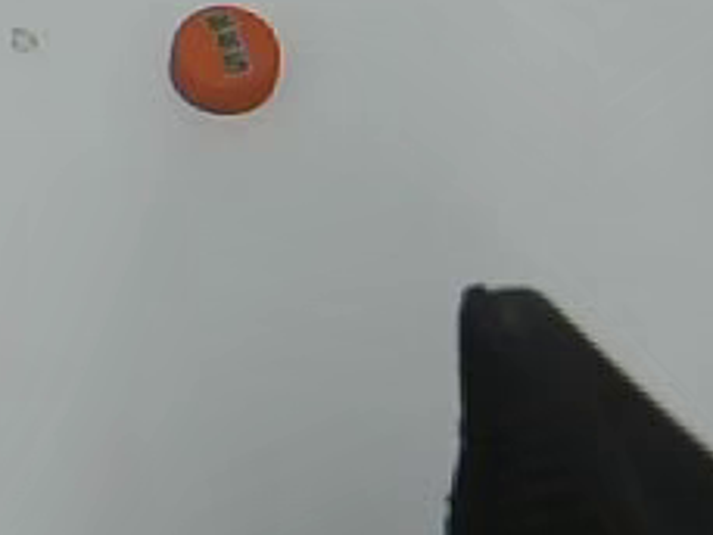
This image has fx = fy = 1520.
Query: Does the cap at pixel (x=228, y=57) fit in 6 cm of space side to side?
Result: Yep.
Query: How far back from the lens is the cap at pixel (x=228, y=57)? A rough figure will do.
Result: I'd say 40 cm.
